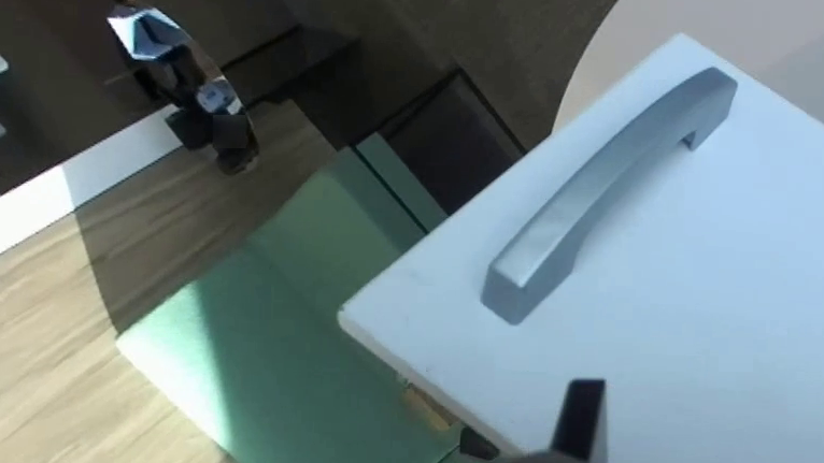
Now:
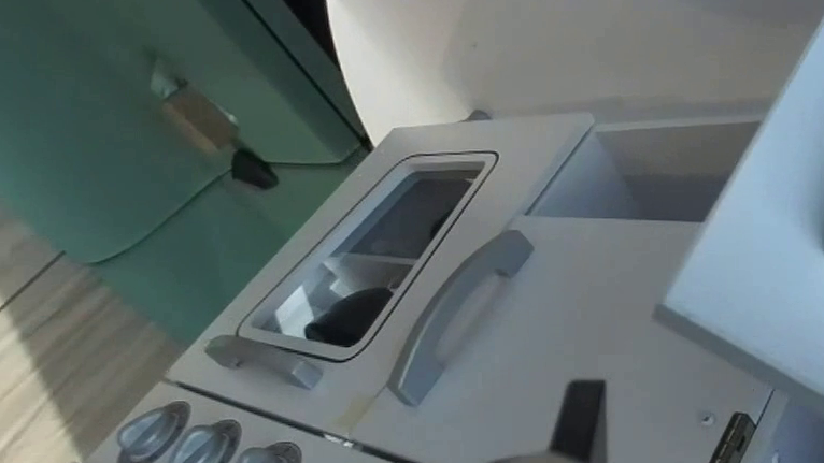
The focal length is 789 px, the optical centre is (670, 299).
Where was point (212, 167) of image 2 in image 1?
[444, 443]
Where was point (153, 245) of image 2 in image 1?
out of view
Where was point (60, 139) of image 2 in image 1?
[322, 429]
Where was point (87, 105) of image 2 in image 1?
[346, 397]
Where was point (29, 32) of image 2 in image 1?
[307, 340]
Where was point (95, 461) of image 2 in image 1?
out of view
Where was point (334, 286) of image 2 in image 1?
out of view
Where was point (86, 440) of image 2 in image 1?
out of view
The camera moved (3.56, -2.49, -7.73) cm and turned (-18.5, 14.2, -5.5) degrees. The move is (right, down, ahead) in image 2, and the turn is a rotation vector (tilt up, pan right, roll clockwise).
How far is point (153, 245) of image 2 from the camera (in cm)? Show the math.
Same point in image 1: out of view, so can't triangulate
Depth ≈ 201.1 cm
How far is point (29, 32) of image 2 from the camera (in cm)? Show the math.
Same point in image 1: (307, 340)
Lens distortion: small
With the camera's turn undone = (307, 340) rotated by (18.5, -14.2, 5.5) degrees = (16, 8)
Parallax in y = 8 - 32 = -24 px
Pixels from centre = 8 - 299 = -291 px
Depth = (focal length · move down - pixels from centre · move ahead) / parallax = (789 · (-2.49) - (-291) · (-7.73)) / (-24) = (-1964.61 - 2249.43) / (-24) = -4214.04 / (-24) = 175.6 cm
